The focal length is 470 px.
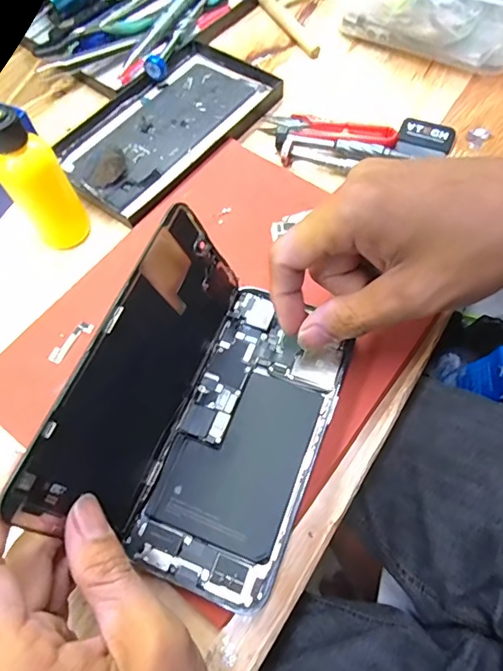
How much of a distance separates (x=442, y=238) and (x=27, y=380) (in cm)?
23.4

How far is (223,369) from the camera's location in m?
0.265

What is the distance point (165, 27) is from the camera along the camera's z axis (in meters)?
0.399

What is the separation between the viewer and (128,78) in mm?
382

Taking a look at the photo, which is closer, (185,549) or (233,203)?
(185,549)

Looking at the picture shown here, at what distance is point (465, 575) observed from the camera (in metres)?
0.388

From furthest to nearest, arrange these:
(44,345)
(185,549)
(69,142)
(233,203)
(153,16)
(153,16) > (69,142) > (233,203) > (44,345) > (185,549)

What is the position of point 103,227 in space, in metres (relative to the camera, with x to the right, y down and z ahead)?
(-0.103, -0.075, 0.332)

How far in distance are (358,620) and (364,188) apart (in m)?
0.387

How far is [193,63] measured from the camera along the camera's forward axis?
1.313ft

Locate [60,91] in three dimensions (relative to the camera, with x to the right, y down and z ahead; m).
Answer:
(-0.159, -0.203, 0.399)

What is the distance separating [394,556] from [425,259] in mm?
343

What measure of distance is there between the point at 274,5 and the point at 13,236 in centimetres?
30.5

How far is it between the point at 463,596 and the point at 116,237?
0.392 m

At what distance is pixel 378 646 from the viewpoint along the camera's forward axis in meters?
0.390

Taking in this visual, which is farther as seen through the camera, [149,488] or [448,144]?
[448,144]

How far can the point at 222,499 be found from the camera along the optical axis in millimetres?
235

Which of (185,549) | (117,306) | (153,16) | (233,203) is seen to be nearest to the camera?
(117,306)

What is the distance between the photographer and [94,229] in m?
0.333

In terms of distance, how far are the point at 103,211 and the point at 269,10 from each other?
251mm

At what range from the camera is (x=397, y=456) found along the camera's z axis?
1.461 ft

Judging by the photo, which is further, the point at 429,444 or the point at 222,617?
the point at 429,444

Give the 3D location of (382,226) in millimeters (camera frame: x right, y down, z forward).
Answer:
(54, -45, 195)
